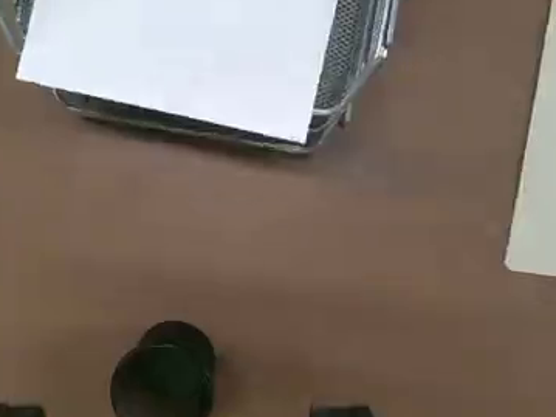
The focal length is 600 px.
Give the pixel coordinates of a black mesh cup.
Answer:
(164, 382)

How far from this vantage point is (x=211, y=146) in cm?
58.8

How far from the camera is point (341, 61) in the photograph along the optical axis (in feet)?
1.415

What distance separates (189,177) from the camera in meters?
0.589

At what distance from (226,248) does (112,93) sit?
22.2cm

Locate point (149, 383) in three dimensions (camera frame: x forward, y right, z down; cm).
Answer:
(51.1, -11.3, 15.3)

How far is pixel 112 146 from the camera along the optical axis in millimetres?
584

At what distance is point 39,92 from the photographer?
0.579 m

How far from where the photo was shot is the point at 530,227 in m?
0.606

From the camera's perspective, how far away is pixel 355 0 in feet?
1.406

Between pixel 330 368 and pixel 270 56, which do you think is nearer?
pixel 270 56

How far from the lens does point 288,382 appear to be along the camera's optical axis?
23.76 inches

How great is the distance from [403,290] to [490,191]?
12.7 centimetres

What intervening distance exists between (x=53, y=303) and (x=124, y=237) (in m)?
0.100

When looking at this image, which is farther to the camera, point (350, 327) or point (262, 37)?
point (350, 327)

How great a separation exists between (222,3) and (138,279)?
11.46 inches

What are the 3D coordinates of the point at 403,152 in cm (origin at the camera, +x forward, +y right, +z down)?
(59.8, 12.0, -5.4)

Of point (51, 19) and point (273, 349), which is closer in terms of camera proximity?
point (51, 19)
